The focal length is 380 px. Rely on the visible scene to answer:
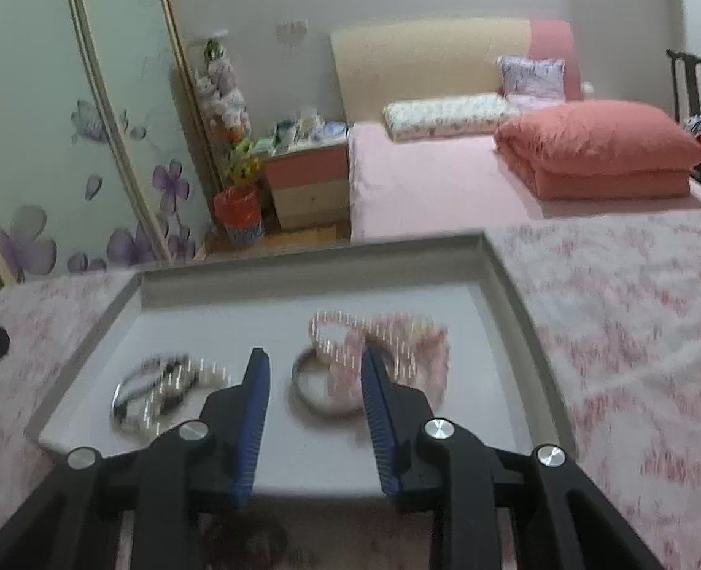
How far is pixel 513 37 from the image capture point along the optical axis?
5.469 feet

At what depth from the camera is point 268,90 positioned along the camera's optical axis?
1.953 metres

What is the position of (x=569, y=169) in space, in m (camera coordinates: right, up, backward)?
(0.650, 0.324, -0.933)

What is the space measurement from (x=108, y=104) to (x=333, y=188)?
3.931 feet

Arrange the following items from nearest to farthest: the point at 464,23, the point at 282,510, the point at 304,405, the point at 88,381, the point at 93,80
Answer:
the point at 282,510 < the point at 304,405 < the point at 88,381 < the point at 93,80 < the point at 464,23

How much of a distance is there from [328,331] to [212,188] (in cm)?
217.6

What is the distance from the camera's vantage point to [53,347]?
0.303 metres

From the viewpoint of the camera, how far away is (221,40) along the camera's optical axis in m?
1.679

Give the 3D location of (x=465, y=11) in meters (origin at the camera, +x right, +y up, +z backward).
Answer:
(0.699, 1.529, -1.658)

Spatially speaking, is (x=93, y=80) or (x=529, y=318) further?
(x=93, y=80)

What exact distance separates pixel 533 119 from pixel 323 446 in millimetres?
1231

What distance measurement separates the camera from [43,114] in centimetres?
85.9

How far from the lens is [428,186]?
4.004 feet

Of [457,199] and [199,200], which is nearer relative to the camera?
[457,199]

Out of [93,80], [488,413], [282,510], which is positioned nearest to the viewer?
[282,510]

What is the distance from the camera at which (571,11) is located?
5.137 feet

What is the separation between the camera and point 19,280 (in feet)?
2.579

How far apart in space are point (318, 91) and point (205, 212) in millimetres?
977

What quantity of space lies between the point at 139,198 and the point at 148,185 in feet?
0.341

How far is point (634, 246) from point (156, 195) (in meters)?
1.779

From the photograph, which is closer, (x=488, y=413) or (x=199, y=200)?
(x=488, y=413)

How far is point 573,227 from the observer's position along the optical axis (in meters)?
0.341

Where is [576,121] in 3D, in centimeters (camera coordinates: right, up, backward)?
(72.3, 49.6, -95.0)
